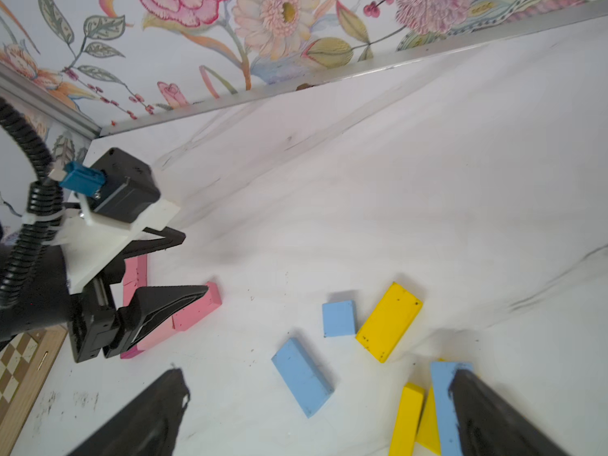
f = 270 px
### For the gripper to line up with the blue brick seen at <445, 413>, what vertical move in the gripper's frame is needed? Report lengths in centimetres.
10.6 down

### From the tips of the fingers, how far forward along the approach axis is the blue brick seen at <445, 413>? Report lengths in centimetres.
5.9

### The blue brick seen at <445, 413>: left or right of the hand?
right

